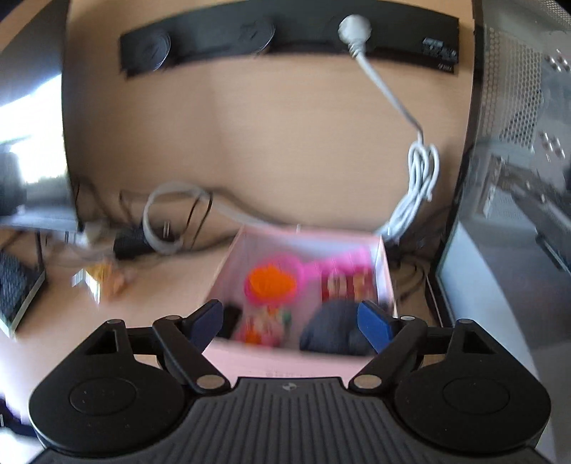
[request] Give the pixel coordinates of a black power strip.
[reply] (286, 39)
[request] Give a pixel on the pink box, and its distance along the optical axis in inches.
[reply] (286, 364), 8.4 in
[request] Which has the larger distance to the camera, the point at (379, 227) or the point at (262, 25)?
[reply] The point at (379, 227) is farther.
